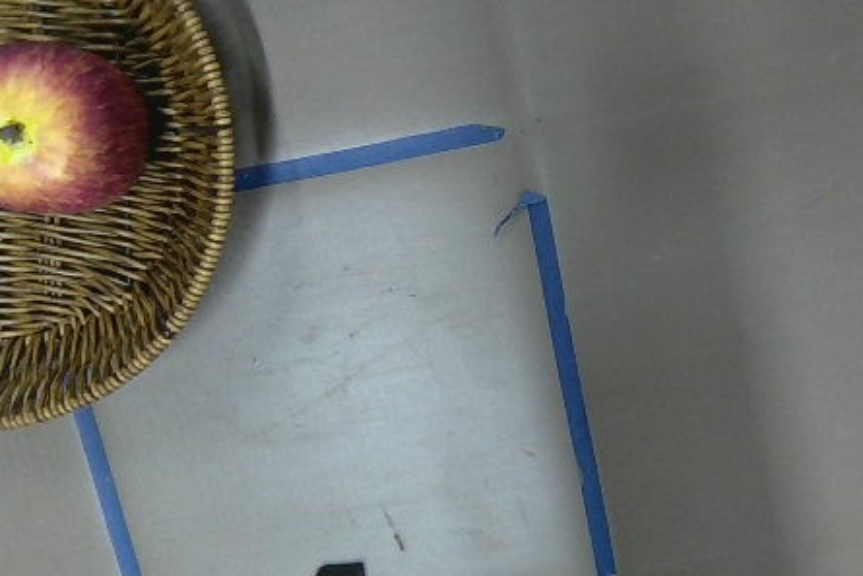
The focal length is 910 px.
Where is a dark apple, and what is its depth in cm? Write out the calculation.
Location: (51, 115)
Edges: (53, 43), (53, 212)
Size in the image = 212 − 43 = 169 px
True size ≈ 6.5 cm
Depth = focal length × true size ÷ size in the image = 910 × 6.5 ÷ 169 = 35.0 cm
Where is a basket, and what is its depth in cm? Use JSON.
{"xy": [47, 309], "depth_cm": 41.9}
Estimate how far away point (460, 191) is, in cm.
42.1
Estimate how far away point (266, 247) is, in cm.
42.4
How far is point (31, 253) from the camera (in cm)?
41.5
